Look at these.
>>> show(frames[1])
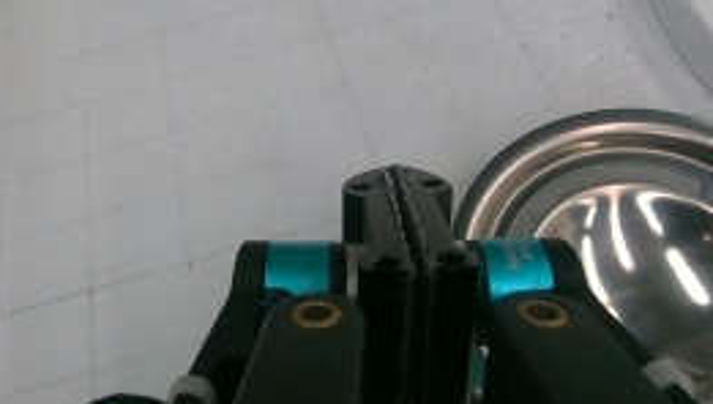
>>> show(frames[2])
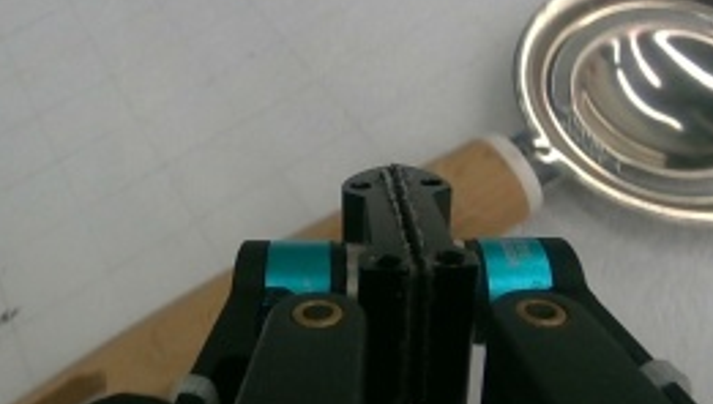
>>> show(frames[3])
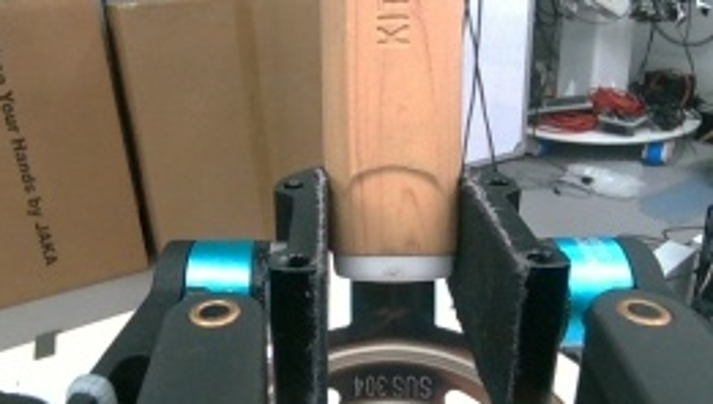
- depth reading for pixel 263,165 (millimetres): 2044
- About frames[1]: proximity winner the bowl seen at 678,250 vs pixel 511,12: bowl seen at 678,250
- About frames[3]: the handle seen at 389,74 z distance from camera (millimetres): 106
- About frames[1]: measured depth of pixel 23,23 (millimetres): 186
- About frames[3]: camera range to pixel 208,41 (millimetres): 1827
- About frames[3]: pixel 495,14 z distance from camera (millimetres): 2421
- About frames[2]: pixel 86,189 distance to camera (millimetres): 152
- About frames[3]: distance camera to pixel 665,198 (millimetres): 2350
